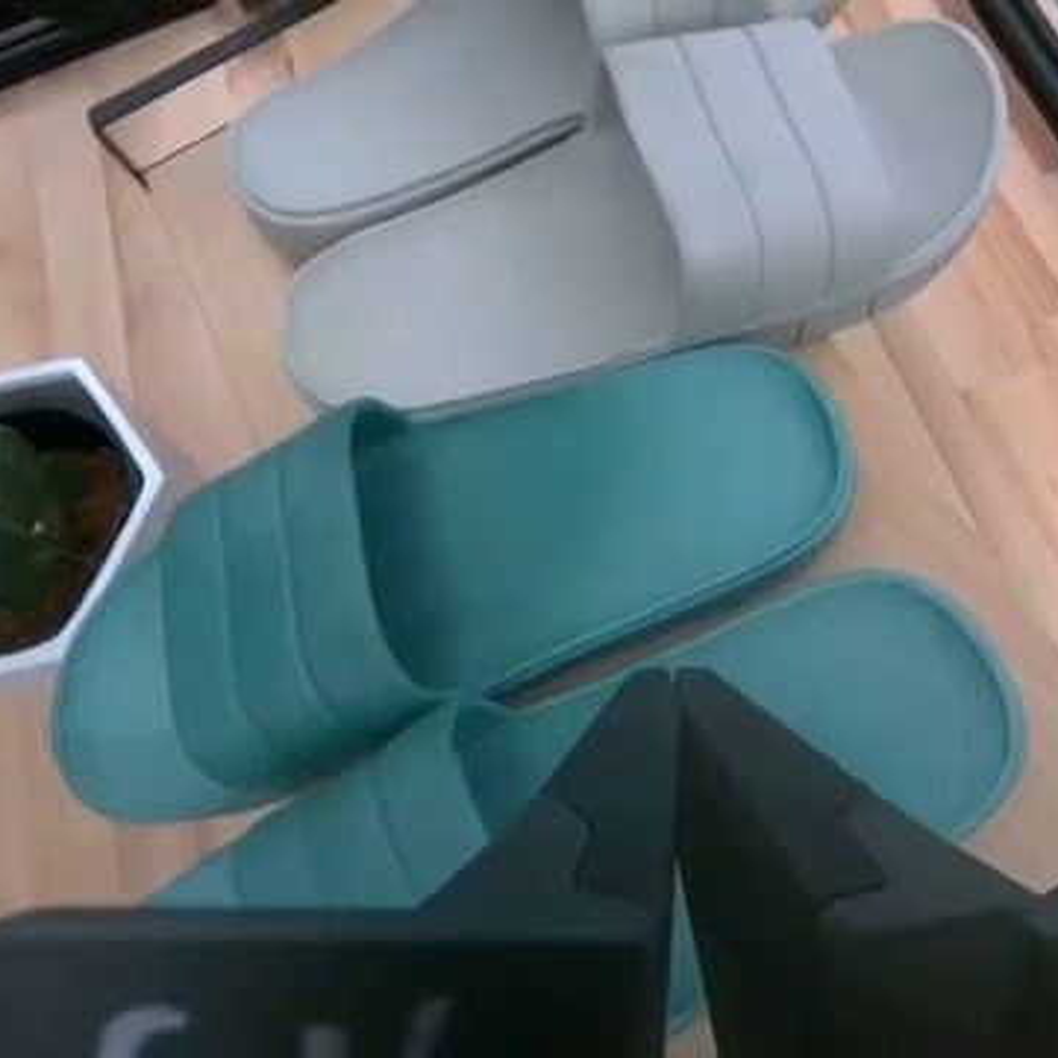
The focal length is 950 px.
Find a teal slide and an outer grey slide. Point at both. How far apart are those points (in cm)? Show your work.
Teal slide: at (412, 559), depth ≈ 29.3 cm
Outer grey slide: at (759, 201), depth ≈ 27.9 cm
Gap across the image ≈ 14.9 cm
Depth gap = 29.3 − 27.9 = 1.4 cm
Straight-line distance = √(gap across the image² + depth gap²) = √(14.9² + 1.4²) = 15.0 cm
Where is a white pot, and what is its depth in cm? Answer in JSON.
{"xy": [60, 386], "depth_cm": 38.8}
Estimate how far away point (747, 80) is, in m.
0.292
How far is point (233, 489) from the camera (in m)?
0.287
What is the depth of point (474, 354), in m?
0.314
